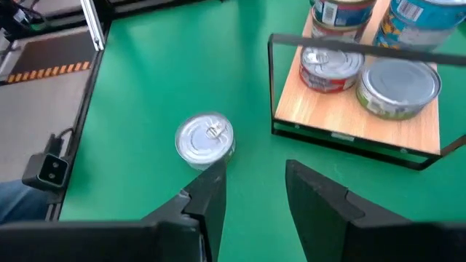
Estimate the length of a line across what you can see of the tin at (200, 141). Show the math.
Actual span ≈ 8.4 cm
Endpoints: (178, 151), (232, 129)
Apparent span = sqrt((232 - 178)^2 + (151 - 129)^2) = 58 px
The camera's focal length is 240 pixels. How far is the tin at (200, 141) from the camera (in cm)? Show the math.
Depth = focal length * actual span / apparent span = 240 * 8.4 / 58 = 34.8 cm
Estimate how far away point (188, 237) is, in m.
0.047
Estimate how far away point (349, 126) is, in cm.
30.2
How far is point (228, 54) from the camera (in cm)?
47.1
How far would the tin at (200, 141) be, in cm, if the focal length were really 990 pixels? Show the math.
Depth = focal length * actual span / apparent span = 990 * 8.4 / 58 = 143.4 cm
